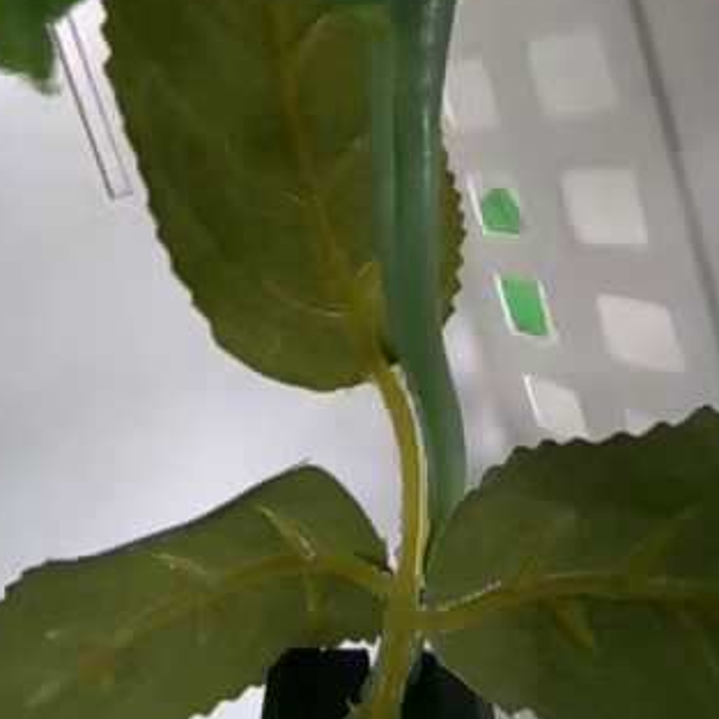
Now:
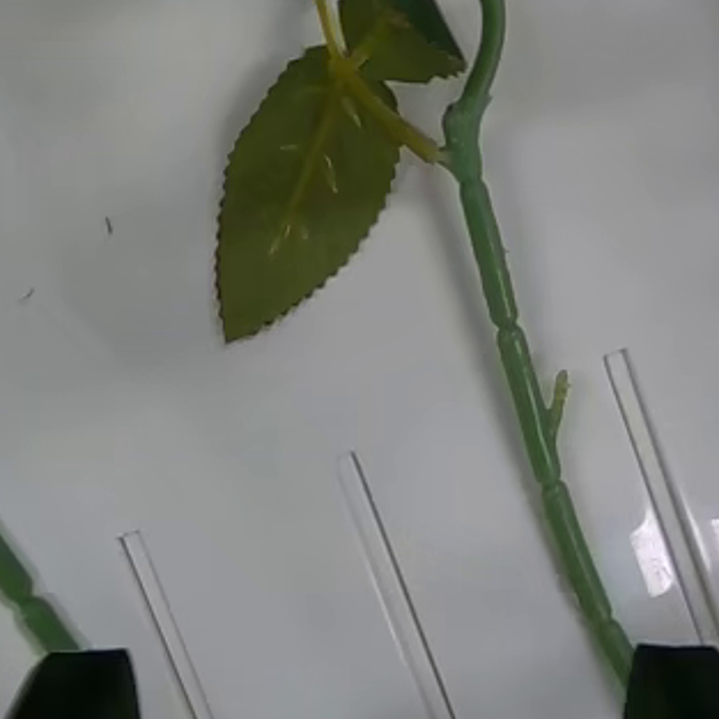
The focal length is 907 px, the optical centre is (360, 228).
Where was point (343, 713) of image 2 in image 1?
out of view
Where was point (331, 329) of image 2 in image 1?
hidden
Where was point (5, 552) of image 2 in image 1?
out of view
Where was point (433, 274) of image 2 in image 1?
hidden
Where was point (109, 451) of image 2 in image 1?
out of view
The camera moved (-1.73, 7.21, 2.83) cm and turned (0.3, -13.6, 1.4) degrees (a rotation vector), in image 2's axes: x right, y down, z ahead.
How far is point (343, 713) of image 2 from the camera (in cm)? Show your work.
Same point in image 1: out of view, so can't triangulate
Estimated depth ≈ 18.6 cm
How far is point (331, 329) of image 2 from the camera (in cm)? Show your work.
Same point in image 1: hidden, so can't triangulate
Estimated depth ≈ 18.1 cm
